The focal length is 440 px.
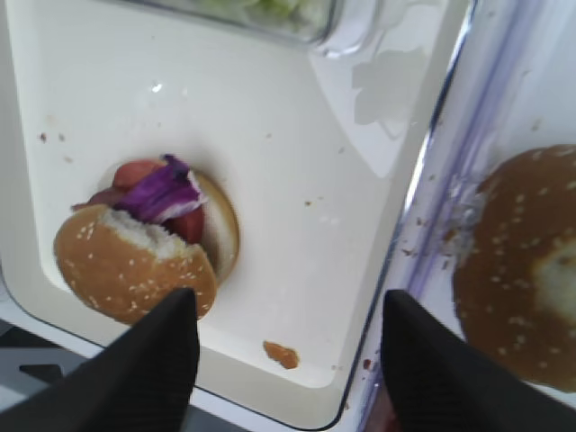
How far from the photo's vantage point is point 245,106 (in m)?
0.221

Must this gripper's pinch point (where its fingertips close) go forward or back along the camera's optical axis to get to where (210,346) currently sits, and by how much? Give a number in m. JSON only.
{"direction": "back", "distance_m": 0.028}

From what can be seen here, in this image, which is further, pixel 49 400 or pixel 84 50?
pixel 84 50

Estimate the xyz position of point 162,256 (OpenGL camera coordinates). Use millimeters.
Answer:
(-62, -26, -213)

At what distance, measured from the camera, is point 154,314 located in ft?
0.331

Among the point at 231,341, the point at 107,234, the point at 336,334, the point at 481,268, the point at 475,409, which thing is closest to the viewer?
the point at 475,409

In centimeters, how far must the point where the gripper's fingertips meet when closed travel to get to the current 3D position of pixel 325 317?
14.7

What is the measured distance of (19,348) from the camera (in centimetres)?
46.2

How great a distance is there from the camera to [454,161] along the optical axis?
0.651 feet

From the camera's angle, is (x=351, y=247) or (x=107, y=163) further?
(x=107, y=163)

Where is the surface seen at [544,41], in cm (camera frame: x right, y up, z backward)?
(9.6, 6.1, -16.8)

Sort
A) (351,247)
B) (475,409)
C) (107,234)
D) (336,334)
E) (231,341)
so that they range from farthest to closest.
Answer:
1. (231,341)
2. (336,334)
3. (351,247)
4. (107,234)
5. (475,409)

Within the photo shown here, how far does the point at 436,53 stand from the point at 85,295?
0.672 ft

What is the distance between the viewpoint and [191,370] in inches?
3.09

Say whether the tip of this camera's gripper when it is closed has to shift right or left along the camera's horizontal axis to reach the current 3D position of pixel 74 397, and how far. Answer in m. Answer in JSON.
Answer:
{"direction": "left", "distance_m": 0.034}

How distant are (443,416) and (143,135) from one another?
0.224 m

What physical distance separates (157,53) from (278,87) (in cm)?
6.7

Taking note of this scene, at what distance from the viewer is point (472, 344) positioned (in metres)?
0.170

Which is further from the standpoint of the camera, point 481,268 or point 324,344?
point 324,344

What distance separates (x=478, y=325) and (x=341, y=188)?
90mm

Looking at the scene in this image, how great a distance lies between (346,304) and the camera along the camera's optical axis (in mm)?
252

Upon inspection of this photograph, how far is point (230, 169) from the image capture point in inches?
9.43

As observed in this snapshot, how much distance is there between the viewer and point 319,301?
0.257 metres

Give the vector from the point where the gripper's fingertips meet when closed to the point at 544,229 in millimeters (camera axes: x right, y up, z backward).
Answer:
(82, 24, -23)

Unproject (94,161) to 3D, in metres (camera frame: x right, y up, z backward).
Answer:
(-0.120, 0.025, -0.271)

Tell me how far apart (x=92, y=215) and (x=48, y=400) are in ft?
0.528

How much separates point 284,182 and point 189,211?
0.168ft
